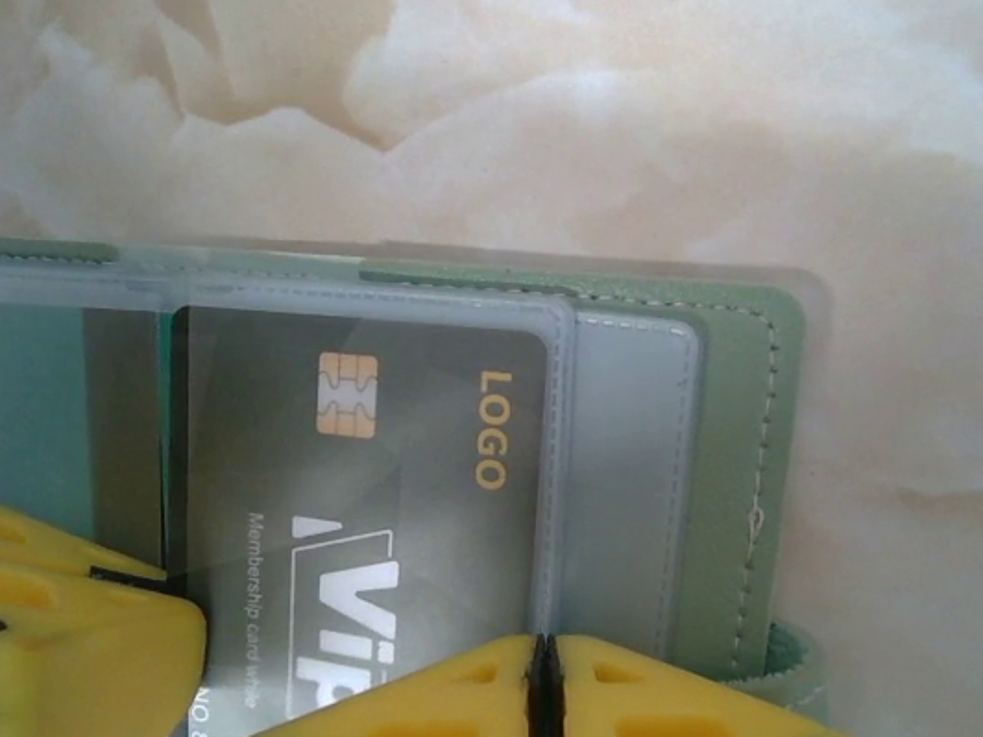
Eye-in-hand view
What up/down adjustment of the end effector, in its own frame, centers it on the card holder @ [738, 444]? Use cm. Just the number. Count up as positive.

2.9

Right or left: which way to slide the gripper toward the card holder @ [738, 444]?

right

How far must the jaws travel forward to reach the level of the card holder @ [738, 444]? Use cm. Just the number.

0.7

